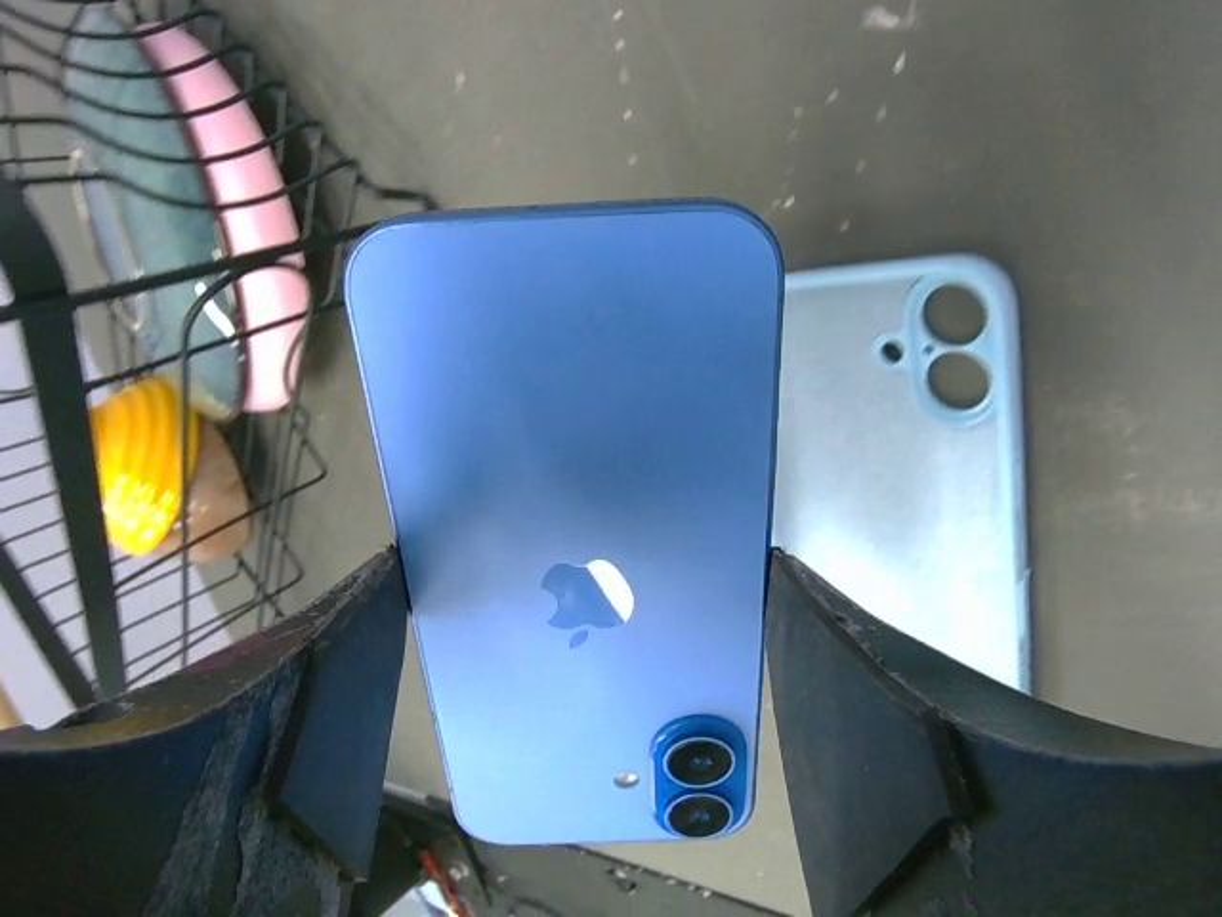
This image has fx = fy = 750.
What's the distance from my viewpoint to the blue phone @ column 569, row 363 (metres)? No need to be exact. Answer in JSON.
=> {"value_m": 0.12}
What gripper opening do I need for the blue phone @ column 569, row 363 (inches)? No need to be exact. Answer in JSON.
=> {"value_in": 3}
